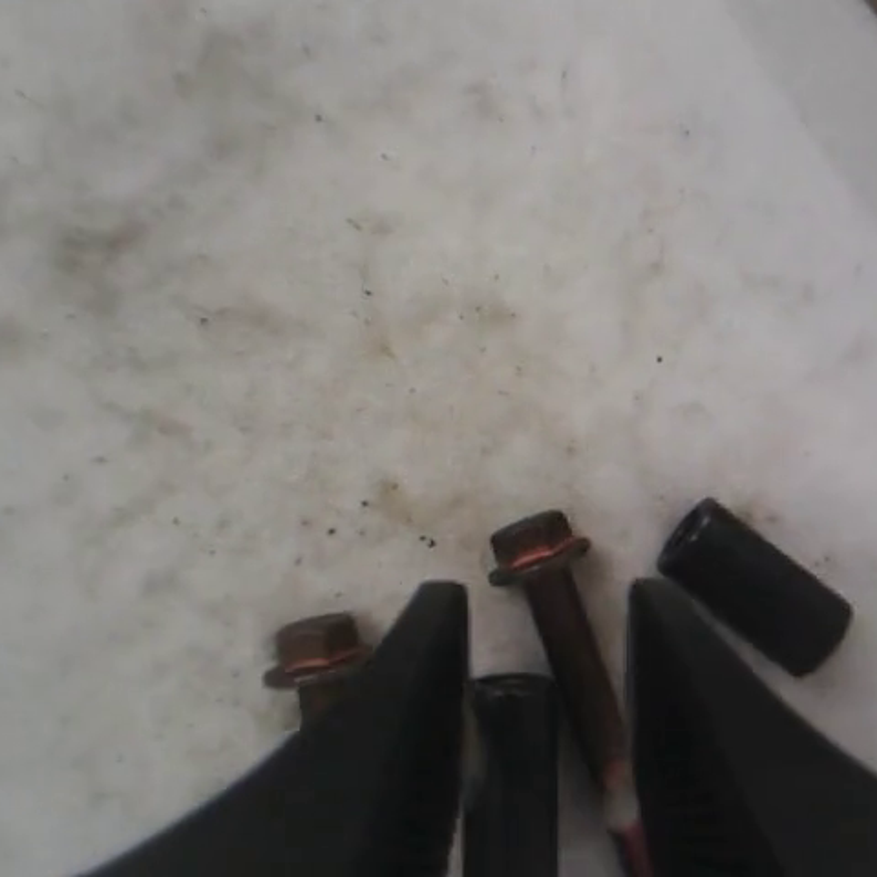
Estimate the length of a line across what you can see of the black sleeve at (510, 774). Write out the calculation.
True size ≈ 1.5 cm
Edges: (474, 774), (558, 774)
Size in the image = 558 - 474 = 84 px
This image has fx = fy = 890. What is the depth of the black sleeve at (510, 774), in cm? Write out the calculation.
Depth = focal length * true size / size in the image = 890 * 1.5 / 84 = 15.9 cm
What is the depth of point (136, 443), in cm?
17.9
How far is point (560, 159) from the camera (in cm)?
19.3
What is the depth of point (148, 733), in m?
0.171
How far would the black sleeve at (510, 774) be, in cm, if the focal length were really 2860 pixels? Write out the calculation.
Depth = focal length * true size / size in the image = 2860 * 1.5 / 84 = 51.1 cm
